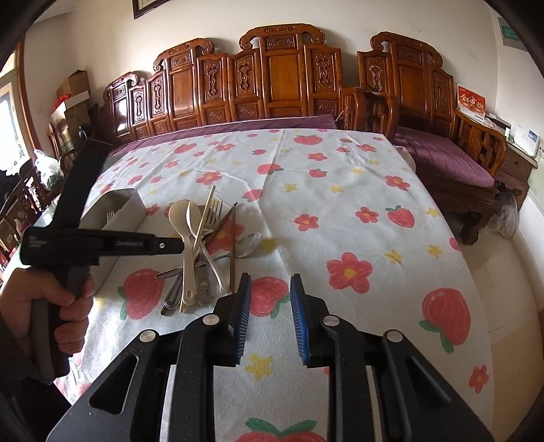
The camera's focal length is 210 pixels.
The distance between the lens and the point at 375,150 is 45.9 cm.
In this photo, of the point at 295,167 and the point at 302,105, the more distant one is the point at 302,105.
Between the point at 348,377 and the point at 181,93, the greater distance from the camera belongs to the point at 181,93.
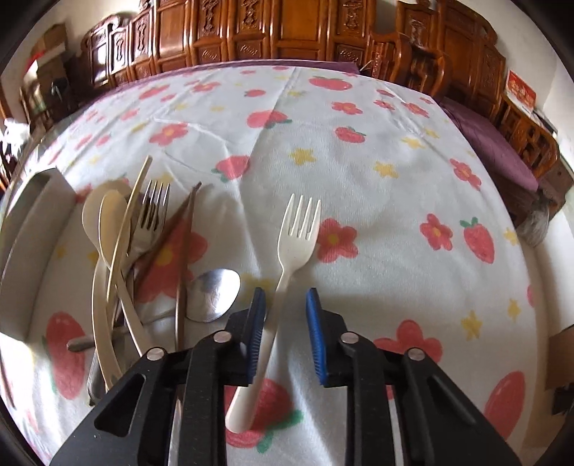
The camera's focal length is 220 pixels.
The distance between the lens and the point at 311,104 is 26.1 cm.
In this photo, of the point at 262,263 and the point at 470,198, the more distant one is the point at 470,198.
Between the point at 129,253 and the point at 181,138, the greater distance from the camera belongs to the point at 181,138.
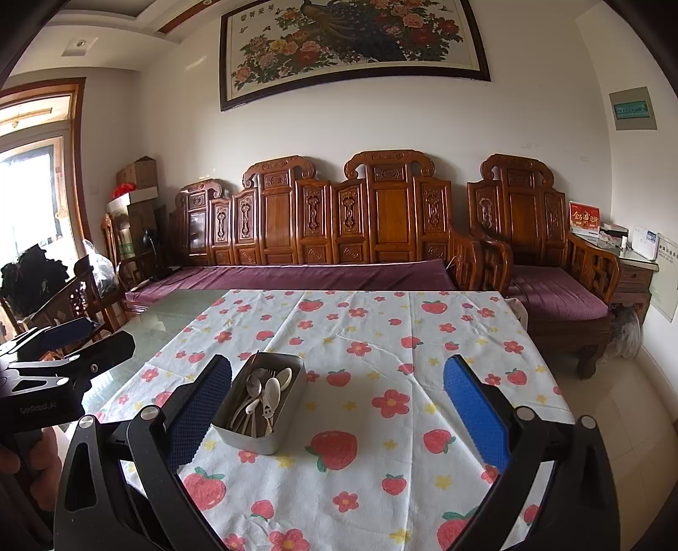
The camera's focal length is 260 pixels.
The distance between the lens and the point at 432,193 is 133.1 cm.
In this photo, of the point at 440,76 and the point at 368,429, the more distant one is the point at 440,76.
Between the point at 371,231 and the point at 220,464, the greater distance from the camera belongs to the point at 371,231.
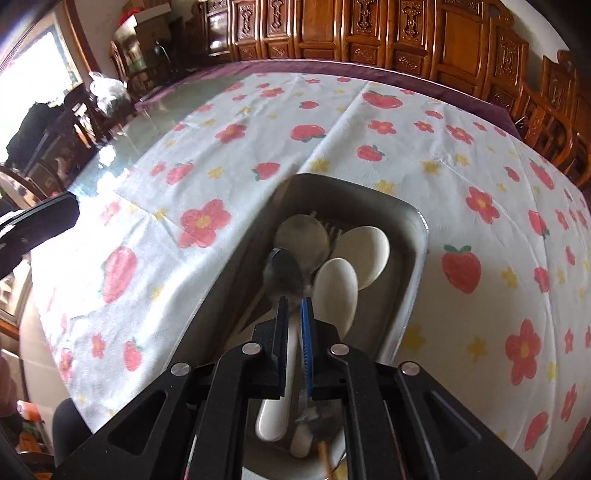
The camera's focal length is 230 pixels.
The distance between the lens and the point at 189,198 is 26.5 cm.
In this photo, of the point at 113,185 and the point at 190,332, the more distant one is the point at 113,185.
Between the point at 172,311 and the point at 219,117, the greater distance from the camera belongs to the point at 219,117.
